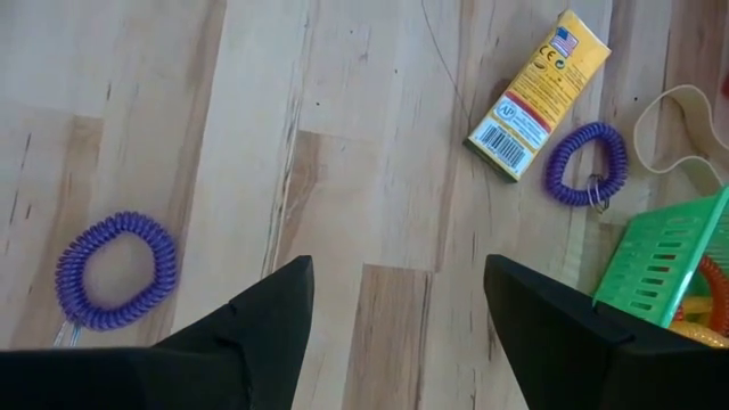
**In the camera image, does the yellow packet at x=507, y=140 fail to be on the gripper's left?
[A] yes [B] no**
A

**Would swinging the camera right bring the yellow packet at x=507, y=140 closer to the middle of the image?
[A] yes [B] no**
A

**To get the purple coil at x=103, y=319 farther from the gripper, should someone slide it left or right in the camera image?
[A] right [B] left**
B

